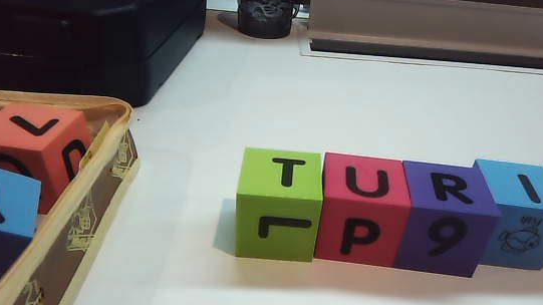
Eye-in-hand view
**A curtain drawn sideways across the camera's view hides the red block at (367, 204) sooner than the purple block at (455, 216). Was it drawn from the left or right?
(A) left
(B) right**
(A) left

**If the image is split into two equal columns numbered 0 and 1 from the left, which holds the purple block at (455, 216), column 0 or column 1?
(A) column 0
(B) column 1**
(B) column 1

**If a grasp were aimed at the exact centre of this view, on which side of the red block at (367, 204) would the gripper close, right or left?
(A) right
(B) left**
(B) left

